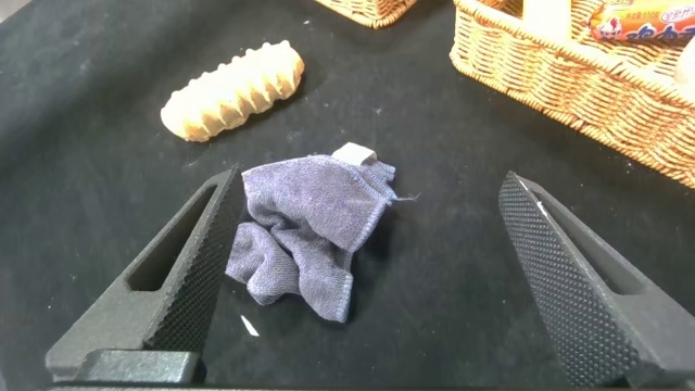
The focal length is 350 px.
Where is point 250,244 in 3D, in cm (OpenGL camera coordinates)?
(-6.6, -3.2, -24.8)

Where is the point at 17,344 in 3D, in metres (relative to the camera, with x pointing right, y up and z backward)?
(-0.289, -0.129, -0.309)

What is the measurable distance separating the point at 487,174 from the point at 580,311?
0.193 metres

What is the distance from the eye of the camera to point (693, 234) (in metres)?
0.215

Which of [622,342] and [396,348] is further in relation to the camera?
[396,348]

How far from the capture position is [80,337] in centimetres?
7.1

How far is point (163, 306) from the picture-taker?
7.7cm

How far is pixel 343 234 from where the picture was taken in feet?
0.768

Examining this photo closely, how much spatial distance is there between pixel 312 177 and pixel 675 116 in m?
0.218

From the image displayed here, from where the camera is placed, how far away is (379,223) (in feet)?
0.889

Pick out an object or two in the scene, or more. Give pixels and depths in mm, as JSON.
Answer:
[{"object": "cloth", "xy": [310, 234], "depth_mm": 249}]

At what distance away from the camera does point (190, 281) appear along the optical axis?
87 mm

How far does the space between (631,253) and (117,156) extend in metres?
0.460

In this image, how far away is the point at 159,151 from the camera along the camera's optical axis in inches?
14.36

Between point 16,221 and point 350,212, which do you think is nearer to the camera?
point 350,212

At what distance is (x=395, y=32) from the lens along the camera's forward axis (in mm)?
352

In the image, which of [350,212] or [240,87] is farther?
[240,87]

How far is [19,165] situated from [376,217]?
446mm
